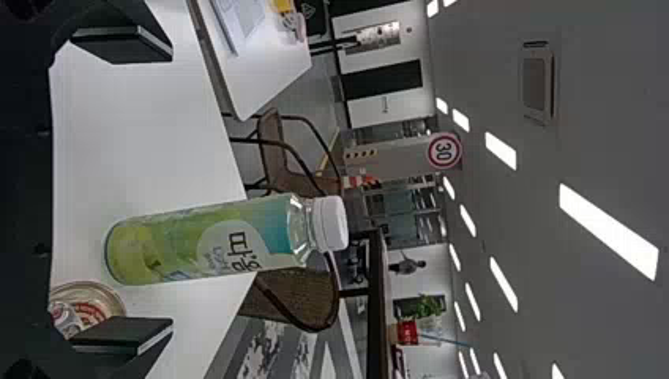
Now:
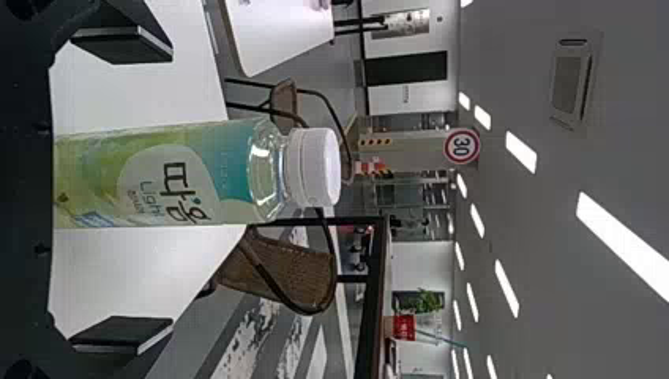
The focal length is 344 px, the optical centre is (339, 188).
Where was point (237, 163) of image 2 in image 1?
[280, 229]
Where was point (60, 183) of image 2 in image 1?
[153, 253]
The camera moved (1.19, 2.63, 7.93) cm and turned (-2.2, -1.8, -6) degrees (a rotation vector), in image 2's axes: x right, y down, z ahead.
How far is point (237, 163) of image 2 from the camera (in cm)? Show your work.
Match in image 1: (280, 229)
Lens distortion: small
Corrected for the turn = (280, 229) rotated by (2.2, 1.8, 6) degrees = (288, 210)
Shift in x = 288 - 237 = 51 px
Pixels from centre = 288 - 339 = -51 px
Depth = (focal length * move right - pixels from centre * move ahead) / shift = (344 * 1.19 - (-51) * 7.93) / 51 = (409.36 - (-404.43)) / 51 = 813.79 / 51 = 16.0 cm
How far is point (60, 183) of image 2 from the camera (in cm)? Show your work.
Match in image 1: (153, 253)
Lens distortion: small
Corrected for the turn = (153, 253) rotated by (2.2, 1.8, 6) degrees = (163, 220)
Shift in x = 163 - 60 = 103 px
Pixels from centre = 163 - 339 = -176 px
Depth = (focal length * move right - pixels from centre * move ahead) / shift = (344 * 1.19 - (-176) * 7.93) / 103 = (409.36 - (-1395.68)) / 103 = 1805.04 / 103 = 17.5 cm
